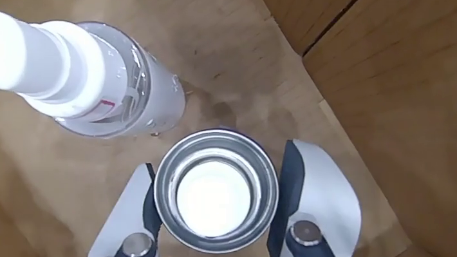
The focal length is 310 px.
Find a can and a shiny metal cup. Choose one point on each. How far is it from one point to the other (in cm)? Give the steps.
Can: at (215, 183), depth ≈ 9.0 cm
Shiny metal cup: at (223, 145), depth ≈ 9.3 cm
Offset across the image ≈ 1.1 cm
Depth offset = 9.3 - 9.0 = 0.3 cm
Straight-line distance = √(offset across the image² + depth offset²) = √(1.1² + 0.3²) = 1.1 cm
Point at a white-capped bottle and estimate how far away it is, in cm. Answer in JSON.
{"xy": [86, 75], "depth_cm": 8.4}
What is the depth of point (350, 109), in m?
0.161
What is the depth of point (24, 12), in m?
0.191
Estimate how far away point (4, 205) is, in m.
0.205
